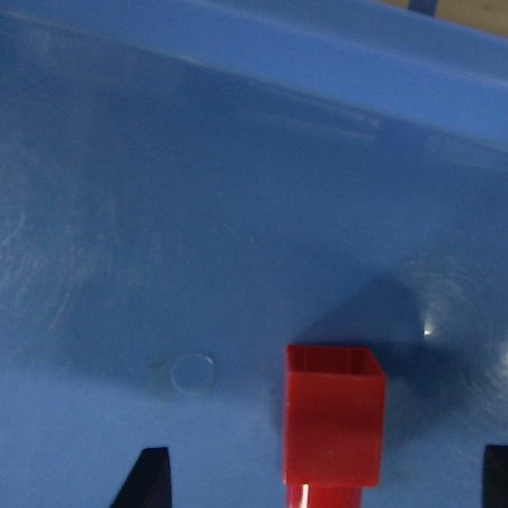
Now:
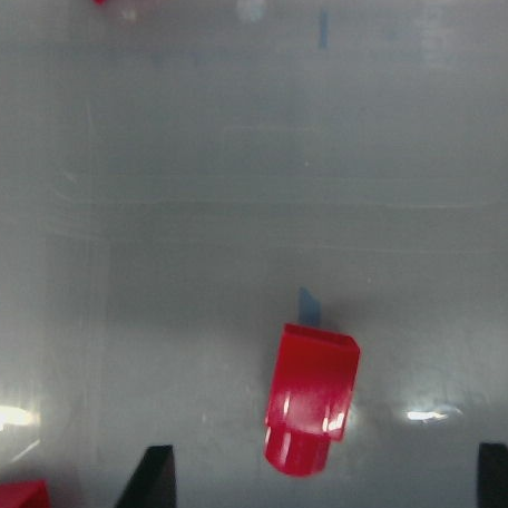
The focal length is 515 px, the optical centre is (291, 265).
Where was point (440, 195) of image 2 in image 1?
out of view
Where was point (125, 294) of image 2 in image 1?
out of view
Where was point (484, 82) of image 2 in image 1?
out of view
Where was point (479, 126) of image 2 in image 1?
out of view
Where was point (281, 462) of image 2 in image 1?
moved
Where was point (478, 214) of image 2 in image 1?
out of view
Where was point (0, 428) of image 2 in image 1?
out of view
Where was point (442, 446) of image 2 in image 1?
out of view
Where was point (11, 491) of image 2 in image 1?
out of view
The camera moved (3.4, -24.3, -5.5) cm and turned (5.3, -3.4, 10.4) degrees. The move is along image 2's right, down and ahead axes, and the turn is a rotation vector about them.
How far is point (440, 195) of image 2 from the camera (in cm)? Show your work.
Match in image 1: out of view, so can't triangulate
Estimated depth: about 23.1 cm
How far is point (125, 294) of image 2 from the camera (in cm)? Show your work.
Match in image 1: out of view, so can't triangulate
Estimated depth: about 23.3 cm
